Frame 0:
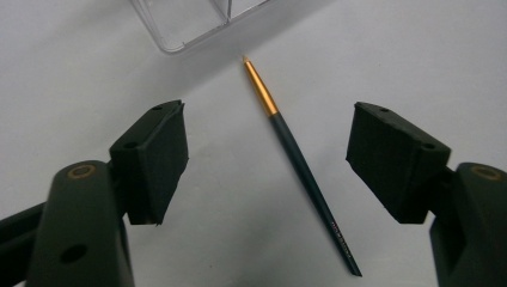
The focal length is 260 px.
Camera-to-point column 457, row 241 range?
About 6.5 centimeters.
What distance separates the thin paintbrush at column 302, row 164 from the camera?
About 15.4 centimeters.
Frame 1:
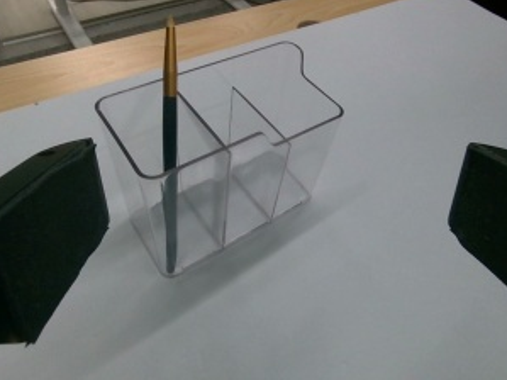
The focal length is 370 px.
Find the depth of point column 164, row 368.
About 20.3 centimeters.
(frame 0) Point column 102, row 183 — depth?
About 6.8 centimeters.
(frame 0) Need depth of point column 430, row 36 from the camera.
About 17.7 centimeters.
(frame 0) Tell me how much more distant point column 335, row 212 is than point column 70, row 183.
About 8.9 centimeters.
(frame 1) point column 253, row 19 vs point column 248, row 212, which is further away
Point column 253, row 19.
